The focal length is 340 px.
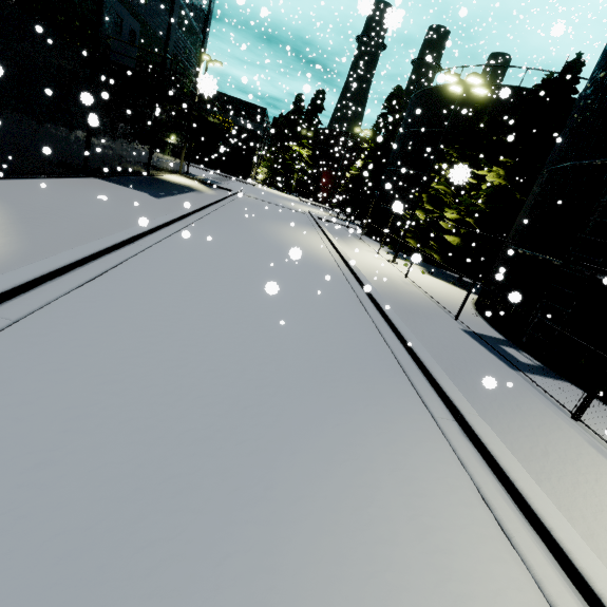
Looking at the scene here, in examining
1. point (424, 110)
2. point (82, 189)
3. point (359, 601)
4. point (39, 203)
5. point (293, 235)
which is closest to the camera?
point (359, 601)

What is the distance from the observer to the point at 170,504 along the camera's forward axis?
3.06 metres

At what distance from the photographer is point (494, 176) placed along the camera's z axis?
62.2 feet

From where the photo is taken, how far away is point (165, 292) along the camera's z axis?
709cm

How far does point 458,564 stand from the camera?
11.1ft

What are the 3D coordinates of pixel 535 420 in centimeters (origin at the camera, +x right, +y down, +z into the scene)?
(469, 236, 687)

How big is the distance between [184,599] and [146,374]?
272 centimetres

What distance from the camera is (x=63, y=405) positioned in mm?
3679

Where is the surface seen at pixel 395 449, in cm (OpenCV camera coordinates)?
(127, 201, 470)

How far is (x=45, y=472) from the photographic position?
2973 mm

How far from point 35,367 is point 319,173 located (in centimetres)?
6020

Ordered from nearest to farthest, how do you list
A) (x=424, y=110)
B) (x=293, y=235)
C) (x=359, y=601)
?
(x=359, y=601) → (x=293, y=235) → (x=424, y=110)

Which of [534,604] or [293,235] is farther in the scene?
[293,235]

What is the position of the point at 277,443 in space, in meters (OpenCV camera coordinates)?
(-0.32, 1.71, 4.14)

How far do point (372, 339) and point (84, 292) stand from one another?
6105 mm

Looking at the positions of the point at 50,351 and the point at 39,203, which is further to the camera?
the point at 39,203

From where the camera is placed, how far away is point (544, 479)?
5406mm

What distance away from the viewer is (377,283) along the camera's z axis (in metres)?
14.8

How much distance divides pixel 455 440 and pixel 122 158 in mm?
21758

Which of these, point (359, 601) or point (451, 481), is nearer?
point (359, 601)

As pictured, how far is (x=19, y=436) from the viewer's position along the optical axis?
321 centimetres

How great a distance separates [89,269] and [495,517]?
25.9 ft

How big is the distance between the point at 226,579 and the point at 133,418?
1945 mm
